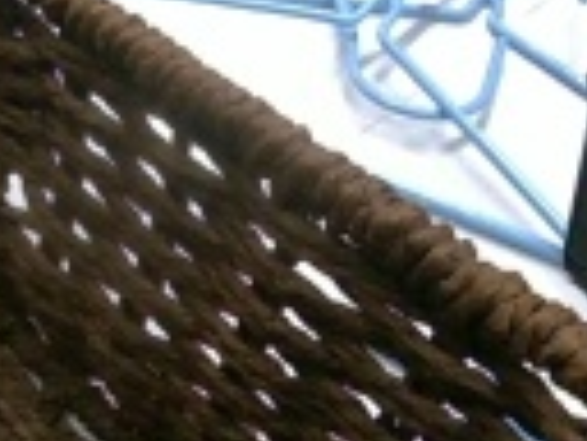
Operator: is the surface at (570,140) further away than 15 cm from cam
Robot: yes
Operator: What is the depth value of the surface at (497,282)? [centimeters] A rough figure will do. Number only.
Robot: 13
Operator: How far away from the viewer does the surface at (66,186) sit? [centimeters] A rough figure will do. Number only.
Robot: 20
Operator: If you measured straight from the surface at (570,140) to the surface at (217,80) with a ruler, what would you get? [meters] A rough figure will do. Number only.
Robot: 0.21
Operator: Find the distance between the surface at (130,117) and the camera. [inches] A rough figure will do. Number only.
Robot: 7
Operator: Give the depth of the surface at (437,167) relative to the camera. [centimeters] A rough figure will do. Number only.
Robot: 33
